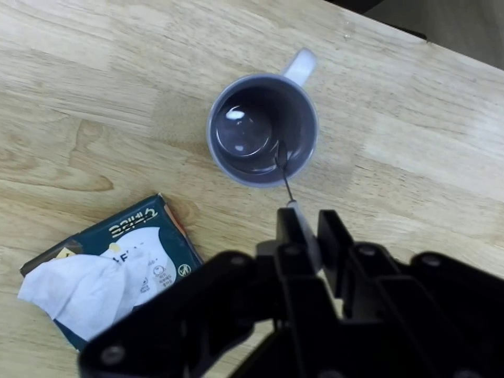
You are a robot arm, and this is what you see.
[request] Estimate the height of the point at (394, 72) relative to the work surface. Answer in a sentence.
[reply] The point at (394, 72) is 0.0 centimeters above the work surface.
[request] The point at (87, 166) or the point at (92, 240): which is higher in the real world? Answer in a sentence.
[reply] Of the point at (87, 166) and the point at (92, 240), the point at (92, 240) is higher.
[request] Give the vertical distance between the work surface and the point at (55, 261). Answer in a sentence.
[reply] Measured up from the work surface, the point at (55, 261) is at 2.8 centimeters.
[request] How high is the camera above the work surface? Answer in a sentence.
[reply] The camera is 41.3 centimeters above the work surface.
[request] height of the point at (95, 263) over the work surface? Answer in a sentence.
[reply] The point at (95, 263) is 2.9 centimeters above the work surface.
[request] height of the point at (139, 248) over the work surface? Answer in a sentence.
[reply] Measured up from the work surface, the point at (139, 248) is at 2.8 centimeters.
